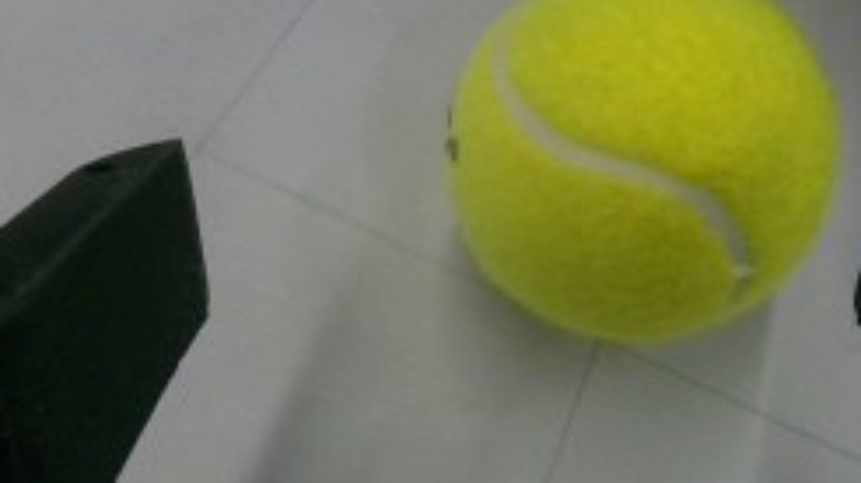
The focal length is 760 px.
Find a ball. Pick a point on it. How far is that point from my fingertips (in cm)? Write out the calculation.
Where the fingertips would meet: at (516, 212), depth ≈ 10.8 cm
Ball: at (642, 148), depth ≈ 10.7 cm
Ahead = object depth - fingertip depth = 10.7 - 10.8 = -0.1 cm
Right of the fingertips ≈ 1.8 cm
Down from the fingertips ≈ -0.9 cm
Distance = √(ahead² + right² + down²) = √((-0.1)² + 1.8² + (-0.9)²) = 2.0 cm
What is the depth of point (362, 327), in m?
0.15
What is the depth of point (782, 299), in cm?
16.8
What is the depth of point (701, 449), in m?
0.15
